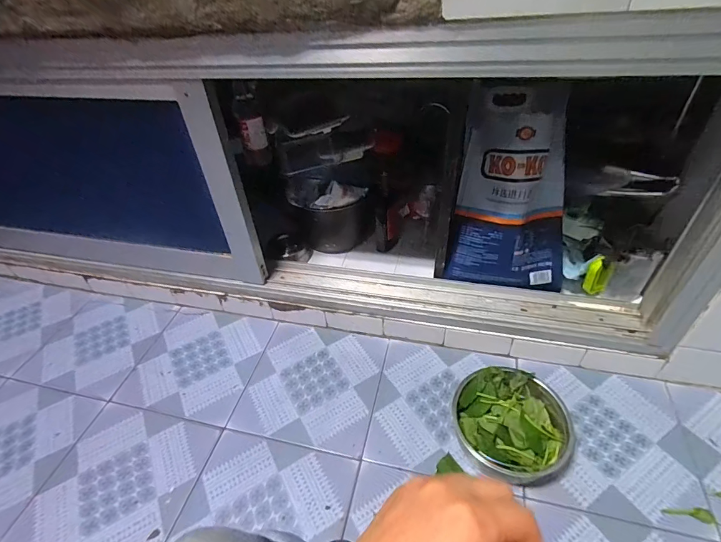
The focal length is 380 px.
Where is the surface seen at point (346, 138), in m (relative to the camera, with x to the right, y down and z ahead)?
(-0.032, -0.303, 0.875)

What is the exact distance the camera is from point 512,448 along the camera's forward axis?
70.3 cm

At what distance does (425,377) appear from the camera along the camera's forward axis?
2.849 ft

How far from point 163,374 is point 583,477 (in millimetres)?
907

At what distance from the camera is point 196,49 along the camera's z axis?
2.044ft

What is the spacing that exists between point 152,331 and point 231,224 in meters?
0.389

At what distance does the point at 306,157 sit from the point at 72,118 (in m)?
0.516

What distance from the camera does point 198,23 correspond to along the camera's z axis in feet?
1.891

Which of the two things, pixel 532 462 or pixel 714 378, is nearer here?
pixel 532 462

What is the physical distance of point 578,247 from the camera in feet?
2.980

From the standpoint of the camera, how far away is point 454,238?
90.3 cm

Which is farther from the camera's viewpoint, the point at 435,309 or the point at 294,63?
the point at 435,309

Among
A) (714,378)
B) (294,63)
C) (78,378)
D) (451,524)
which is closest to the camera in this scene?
(451,524)

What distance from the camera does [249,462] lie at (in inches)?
29.66

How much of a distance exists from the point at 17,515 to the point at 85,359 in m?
0.337

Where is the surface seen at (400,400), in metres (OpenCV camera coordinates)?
(0.087, 0.281, 0.832)

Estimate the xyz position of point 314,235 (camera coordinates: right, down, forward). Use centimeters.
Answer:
(-12.6, -9.5, 103.5)

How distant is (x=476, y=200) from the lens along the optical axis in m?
0.852

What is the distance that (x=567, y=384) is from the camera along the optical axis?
0.820 meters

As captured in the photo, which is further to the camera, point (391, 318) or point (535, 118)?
point (391, 318)

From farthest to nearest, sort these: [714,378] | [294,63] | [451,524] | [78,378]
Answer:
[78,378], [714,378], [294,63], [451,524]

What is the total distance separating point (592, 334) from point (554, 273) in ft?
0.494

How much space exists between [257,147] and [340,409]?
61.3 cm
